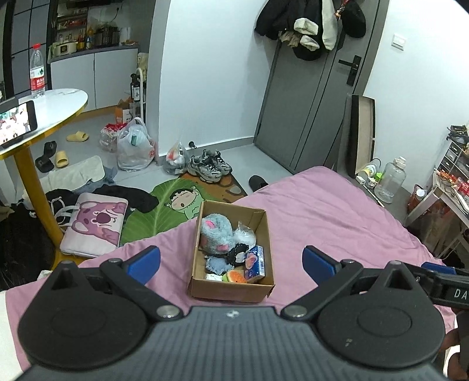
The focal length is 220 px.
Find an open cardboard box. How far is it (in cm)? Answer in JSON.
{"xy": [232, 288], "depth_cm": 36.9}
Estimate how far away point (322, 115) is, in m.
1.34
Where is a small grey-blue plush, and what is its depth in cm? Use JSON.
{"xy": [216, 264], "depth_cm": 45.4}
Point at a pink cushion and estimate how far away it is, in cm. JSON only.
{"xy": [96, 223], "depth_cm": 88.1}
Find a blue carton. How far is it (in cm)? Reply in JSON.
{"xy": [256, 264], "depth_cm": 43.7}
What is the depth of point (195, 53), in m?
1.11
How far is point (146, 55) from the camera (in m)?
1.24
